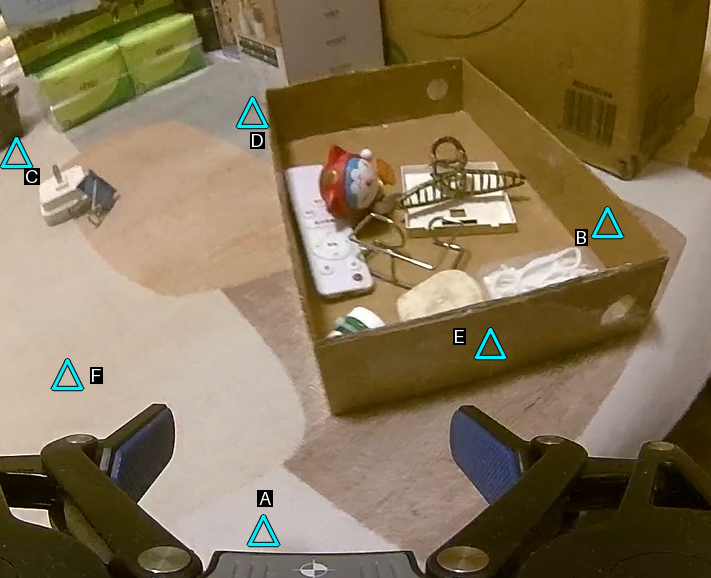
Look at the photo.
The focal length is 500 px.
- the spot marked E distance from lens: 0.268 meters
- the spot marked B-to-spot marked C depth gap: 0.314 meters
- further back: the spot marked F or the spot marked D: the spot marked D
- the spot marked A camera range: 0.233 meters
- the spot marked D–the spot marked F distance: 0.398 meters
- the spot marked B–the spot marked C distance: 0.772 meters
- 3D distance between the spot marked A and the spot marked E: 0.153 meters
